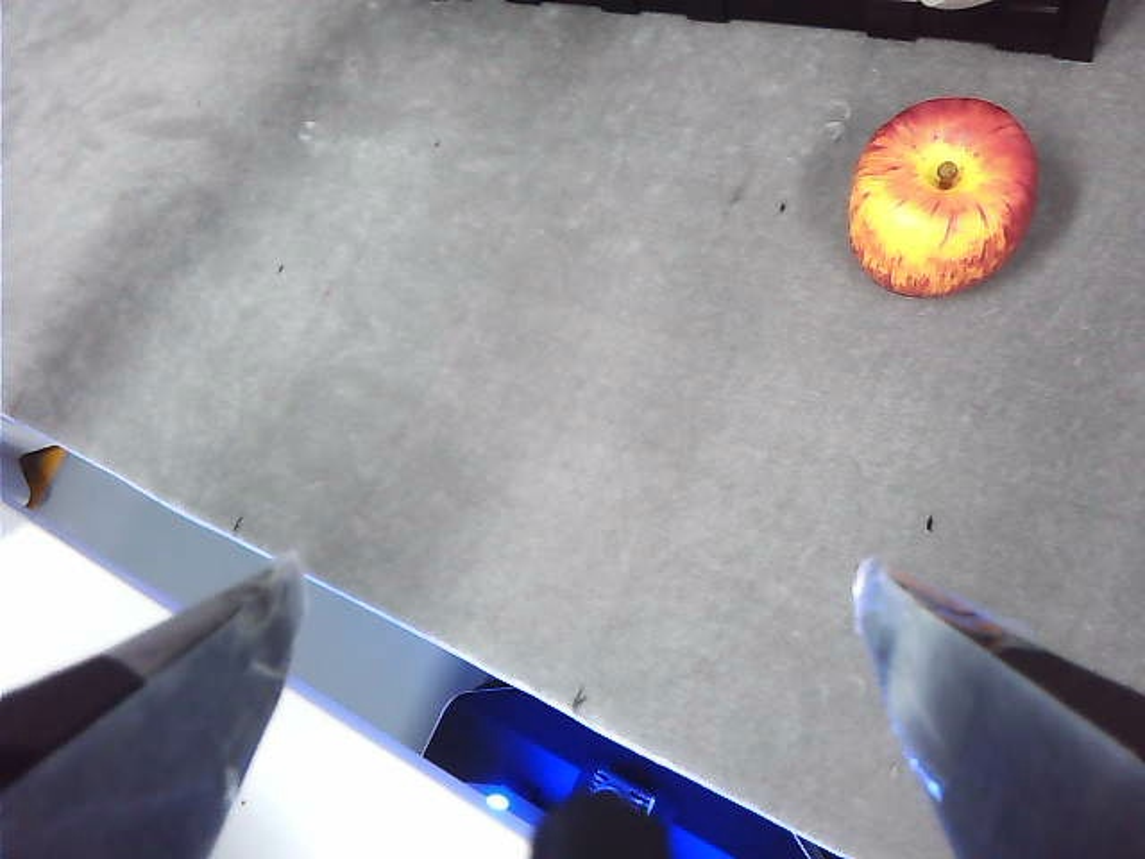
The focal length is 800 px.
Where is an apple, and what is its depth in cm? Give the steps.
Location: (943, 192)
Endpoints: (943, 99), (943, 294)
Span in the image = 294 - 99 = 195 px
Real span ~ 7.4 cm
Depth = focal length * real span / span in the image = 800 * 7.4 / 195 = 30.4 cm
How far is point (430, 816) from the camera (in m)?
0.359
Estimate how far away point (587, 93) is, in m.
0.459
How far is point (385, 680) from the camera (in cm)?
119.5
